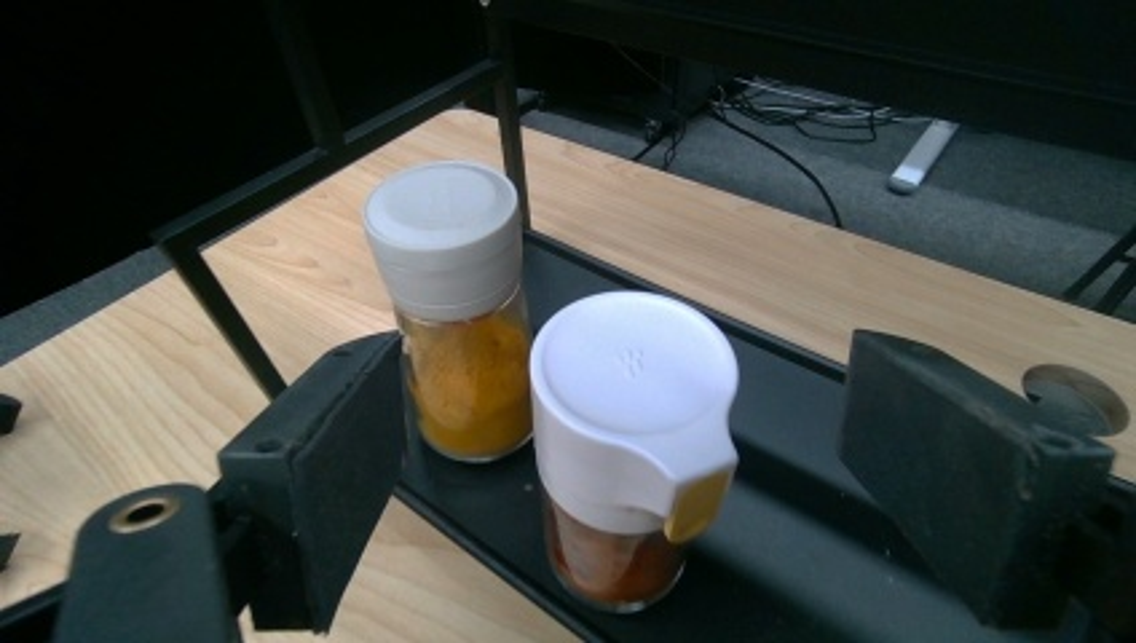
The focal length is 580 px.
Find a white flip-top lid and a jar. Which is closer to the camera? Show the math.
White flip-top lid: at (633, 368), depth ≈ 16.4 cm
Jar: at (440, 218), depth ≈ 20.2 cm
Comparison: 16.4 < 20.2
Closer: white flip-top lid
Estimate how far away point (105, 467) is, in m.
0.31
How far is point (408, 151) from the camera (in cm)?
53.7
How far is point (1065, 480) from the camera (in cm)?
6.3
